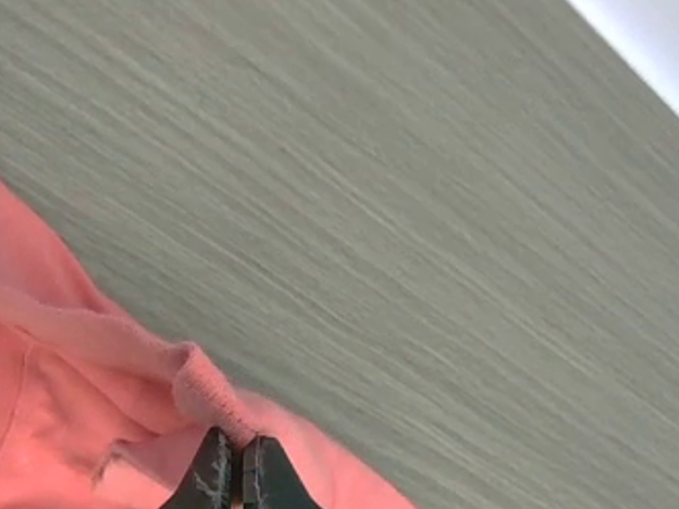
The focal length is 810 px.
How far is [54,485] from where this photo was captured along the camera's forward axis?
1.103 feet

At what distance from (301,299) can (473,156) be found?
152mm

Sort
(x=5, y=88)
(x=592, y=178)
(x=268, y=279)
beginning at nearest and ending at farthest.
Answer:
(x=5, y=88) → (x=268, y=279) → (x=592, y=178)

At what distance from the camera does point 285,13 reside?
17.59 inches

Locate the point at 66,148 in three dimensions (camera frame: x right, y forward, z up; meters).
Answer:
(-0.127, 0.370, 0.049)

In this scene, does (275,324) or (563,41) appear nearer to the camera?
(275,324)

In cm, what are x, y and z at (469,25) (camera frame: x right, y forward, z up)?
(7.7, 51.8, 13.8)

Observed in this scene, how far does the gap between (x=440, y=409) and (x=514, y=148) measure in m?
0.173

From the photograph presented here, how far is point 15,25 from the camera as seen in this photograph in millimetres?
366

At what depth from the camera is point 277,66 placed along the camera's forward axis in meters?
0.439

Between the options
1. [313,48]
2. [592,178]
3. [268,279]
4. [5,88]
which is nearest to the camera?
[5,88]

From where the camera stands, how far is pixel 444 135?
495 mm

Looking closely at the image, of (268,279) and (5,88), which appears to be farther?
(268,279)

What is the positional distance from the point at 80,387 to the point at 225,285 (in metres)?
0.092

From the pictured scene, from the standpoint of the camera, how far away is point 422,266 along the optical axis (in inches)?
18.61

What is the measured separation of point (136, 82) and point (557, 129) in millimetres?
284

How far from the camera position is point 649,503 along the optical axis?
55.1 cm

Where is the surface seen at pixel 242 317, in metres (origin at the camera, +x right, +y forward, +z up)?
(-0.050, 0.406, -0.032)

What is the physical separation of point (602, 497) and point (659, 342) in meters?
0.120

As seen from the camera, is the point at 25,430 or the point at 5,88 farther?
the point at 5,88

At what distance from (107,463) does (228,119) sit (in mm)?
183

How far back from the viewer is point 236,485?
0.114 metres

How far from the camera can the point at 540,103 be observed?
543 mm
